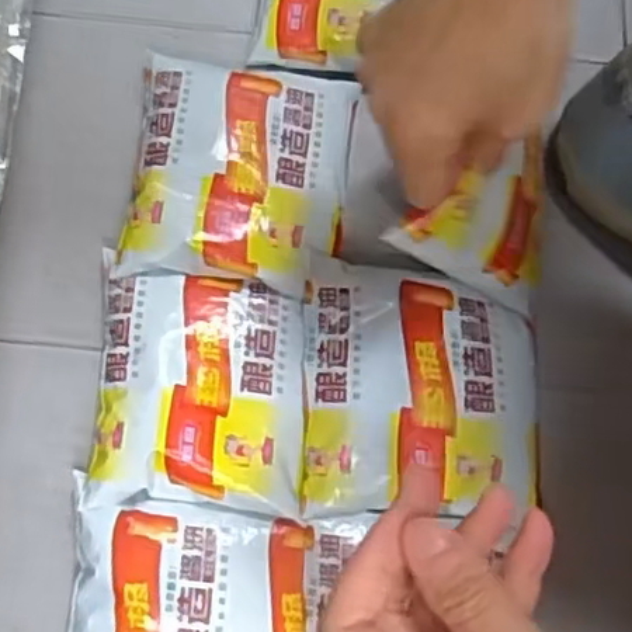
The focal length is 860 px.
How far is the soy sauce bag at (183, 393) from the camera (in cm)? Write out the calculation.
Opposite edges: (192, 275), (192, 500)
True size ≈ 12.1 cm
Size in the image = 500 - 275 = 225 px
Distance from the camera = focal length · true size / size in the image = 860 · 12.1 / 225 = 46.2 cm
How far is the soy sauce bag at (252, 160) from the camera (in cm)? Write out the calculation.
Opposite edges: (252, 70), (223, 277)
True size ≈ 12.0 cm
Size in the image = √((252 - 223)² + (277 - 70)²) = 209 px
Distance from the camera = focal length · true size / size in the image = 860 · 12.0 / 209 = 49.4 cm
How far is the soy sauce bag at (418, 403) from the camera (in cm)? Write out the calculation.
Opposite edges: (371, 265), (371, 512)
True size ≈ 13.3 cm
Size in the image = 512 - 265 = 247 px
Distance from the camera = focal length · true size / size in the image = 860 · 13.3 / 247 = 46.3 cm
